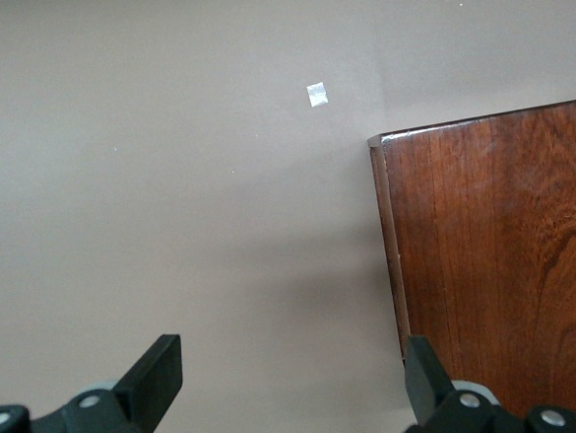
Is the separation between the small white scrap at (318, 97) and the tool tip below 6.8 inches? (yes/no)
No.
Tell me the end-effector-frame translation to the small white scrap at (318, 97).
Right by 0.4 inches, up by 6.9 inches, forward by 15.4 inches.
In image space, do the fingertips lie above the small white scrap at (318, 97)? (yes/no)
No.
